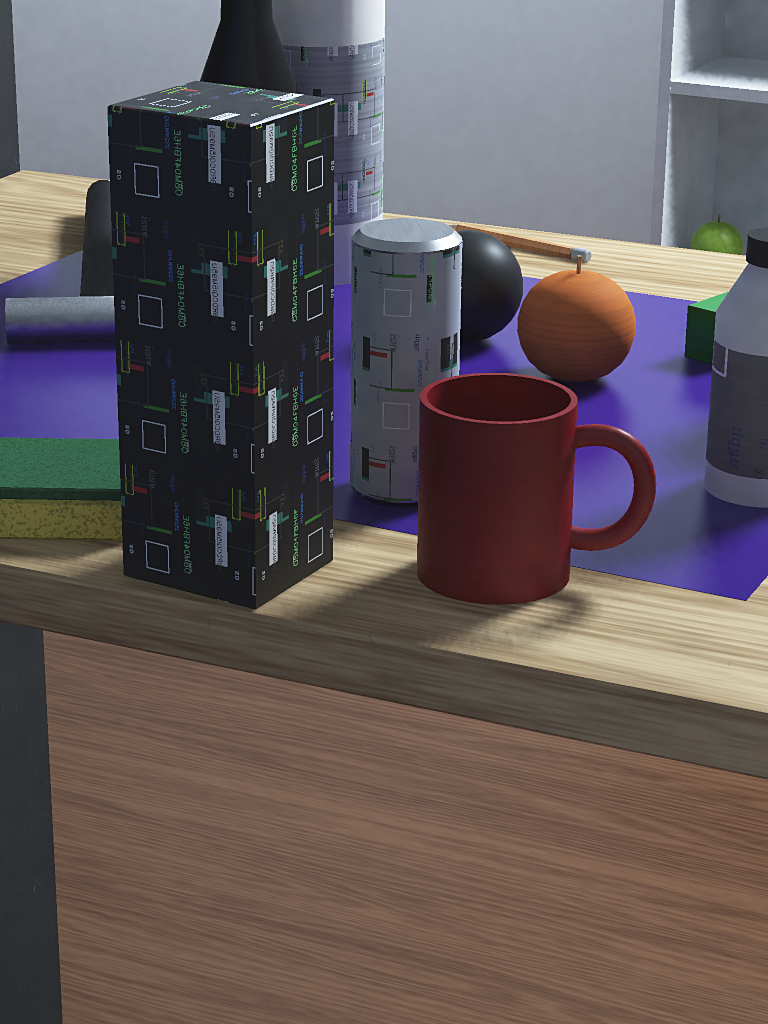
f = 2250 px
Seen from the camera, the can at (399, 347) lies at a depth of 3.5 feet.
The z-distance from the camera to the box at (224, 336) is 3.1 feet.
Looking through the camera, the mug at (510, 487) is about 3.2 feet away.
